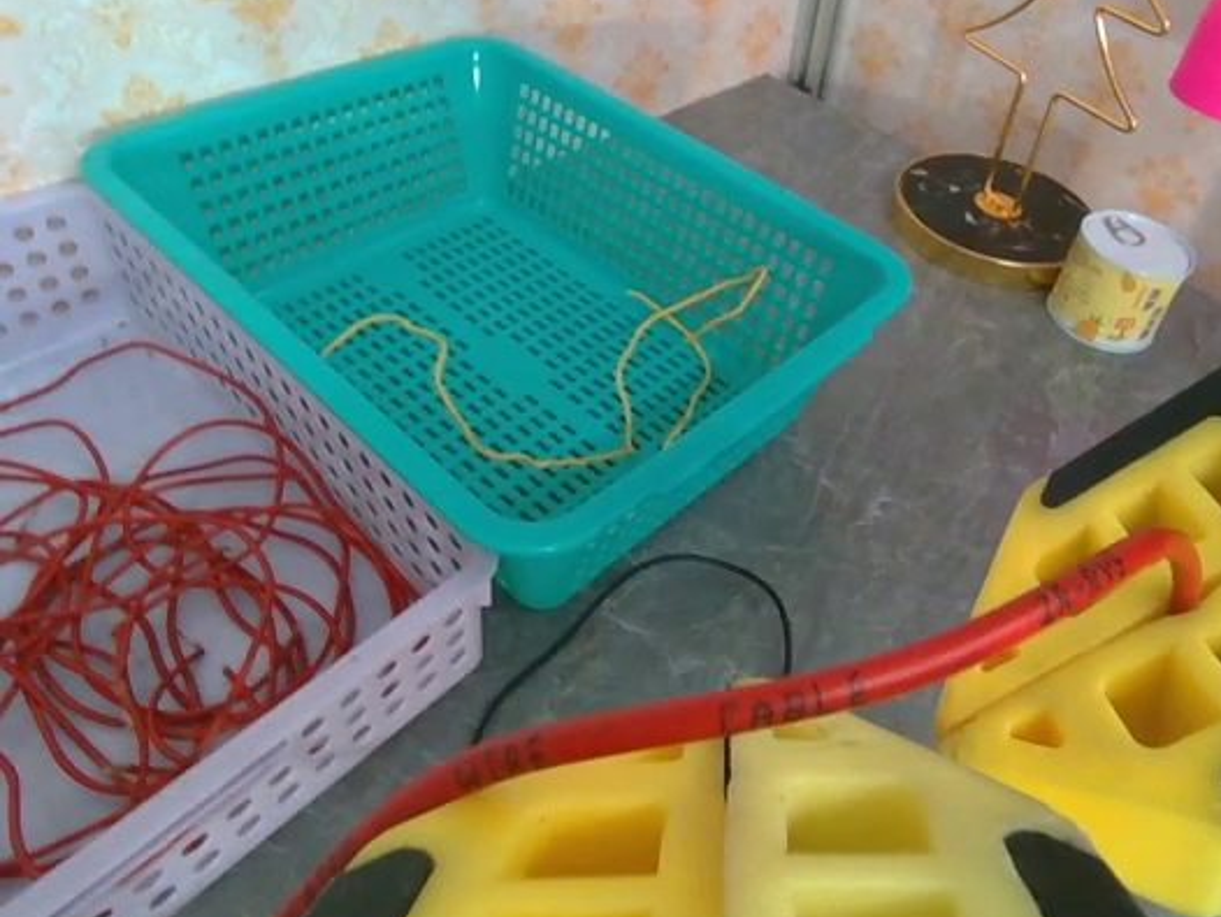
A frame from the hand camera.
line length the teal basket at pixel (460, 186) to the white basket at pixel (84, 284) (millimeters)	225
the small can physical width (millimeters)	69
more remote of the white basket at pixel (84, 284) and the teal basket at pixel (460, 186)	teal basket
